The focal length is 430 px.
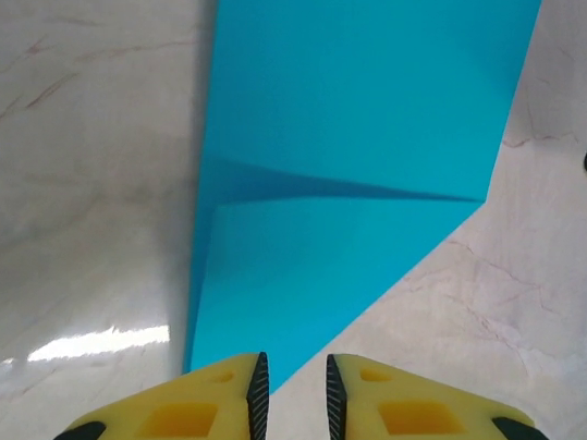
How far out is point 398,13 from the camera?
0.481 feet

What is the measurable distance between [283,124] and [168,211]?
4.4 cm

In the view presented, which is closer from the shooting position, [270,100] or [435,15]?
[270,100]

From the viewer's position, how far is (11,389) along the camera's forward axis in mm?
108

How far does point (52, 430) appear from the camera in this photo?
11.6 centimetres

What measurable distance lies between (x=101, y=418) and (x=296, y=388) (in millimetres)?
105

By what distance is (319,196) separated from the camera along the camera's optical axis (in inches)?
5.76

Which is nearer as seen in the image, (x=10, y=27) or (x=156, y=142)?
(x=10, y=27)

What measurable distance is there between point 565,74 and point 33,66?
22.9 cm

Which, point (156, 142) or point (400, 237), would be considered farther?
point (400, 237)

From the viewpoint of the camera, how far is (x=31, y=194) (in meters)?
0.101

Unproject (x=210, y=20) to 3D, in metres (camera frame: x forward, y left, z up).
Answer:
(0.114, 0.022, 0.054)

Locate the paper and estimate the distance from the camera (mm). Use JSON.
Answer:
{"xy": [365, 114], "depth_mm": 149}

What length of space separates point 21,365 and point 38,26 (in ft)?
0.270

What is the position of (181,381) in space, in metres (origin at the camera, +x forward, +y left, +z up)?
(0.076, 0.020, -0.029)

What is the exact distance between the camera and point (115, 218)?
0.112 meters

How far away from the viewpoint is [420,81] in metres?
0.160

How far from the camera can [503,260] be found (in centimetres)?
21.6
